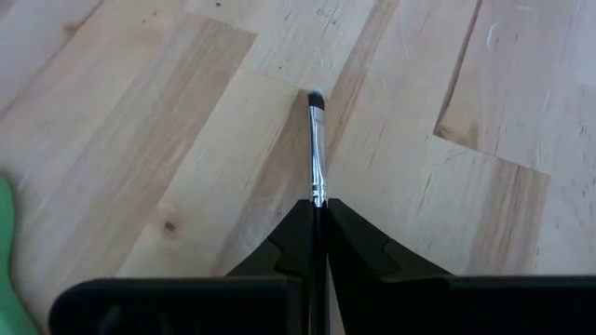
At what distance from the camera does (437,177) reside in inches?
4.41

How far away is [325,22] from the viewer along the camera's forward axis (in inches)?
5.40

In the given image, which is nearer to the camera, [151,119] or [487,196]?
[487,196]

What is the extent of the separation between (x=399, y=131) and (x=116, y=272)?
120 millimetres

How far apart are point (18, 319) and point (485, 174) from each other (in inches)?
6.88

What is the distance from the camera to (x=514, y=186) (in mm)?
109

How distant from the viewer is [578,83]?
118 mm

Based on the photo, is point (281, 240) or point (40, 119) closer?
point (281, 240)

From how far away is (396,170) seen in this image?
0.11m

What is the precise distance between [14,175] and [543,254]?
20.8cm

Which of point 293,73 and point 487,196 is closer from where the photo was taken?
point 487,196

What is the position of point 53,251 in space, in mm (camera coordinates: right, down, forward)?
(-95, 33, 117)

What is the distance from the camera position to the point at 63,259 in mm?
116

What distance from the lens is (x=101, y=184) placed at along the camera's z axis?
0.406 feet

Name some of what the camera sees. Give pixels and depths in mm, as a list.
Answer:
- paintbrush [317,149]: 117 mm

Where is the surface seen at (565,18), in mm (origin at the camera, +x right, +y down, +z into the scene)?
(114, -63, 127)

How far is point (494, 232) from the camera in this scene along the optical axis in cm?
10.5
